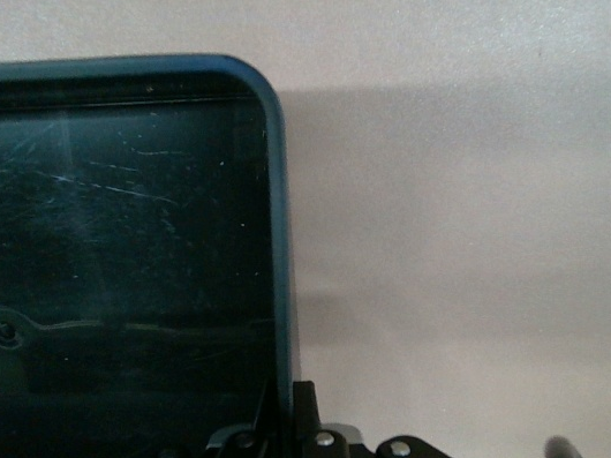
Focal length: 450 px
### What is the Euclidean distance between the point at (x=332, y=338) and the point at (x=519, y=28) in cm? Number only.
15.8

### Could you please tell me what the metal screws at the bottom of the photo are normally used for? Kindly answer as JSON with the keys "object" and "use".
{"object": "screws", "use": "fastening parts together"}

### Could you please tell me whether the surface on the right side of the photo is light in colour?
Yes, the surface on the right is light in colour.

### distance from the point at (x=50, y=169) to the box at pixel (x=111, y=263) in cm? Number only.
4.6

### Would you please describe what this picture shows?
A dark, scratched, tray-like object with a rounded corner and a bluish rim sits on a pale surface, with black gripper parts at the bottom edge.

